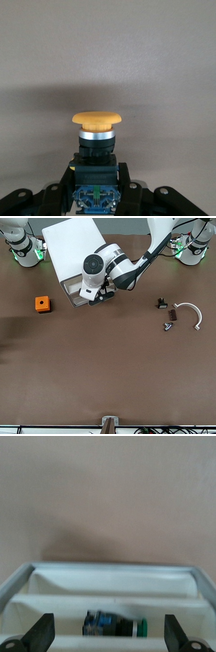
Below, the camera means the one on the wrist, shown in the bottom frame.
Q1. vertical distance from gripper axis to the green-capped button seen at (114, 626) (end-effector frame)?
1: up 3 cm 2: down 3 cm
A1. 2

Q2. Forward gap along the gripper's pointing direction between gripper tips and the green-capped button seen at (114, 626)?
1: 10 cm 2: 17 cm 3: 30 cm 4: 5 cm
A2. 4

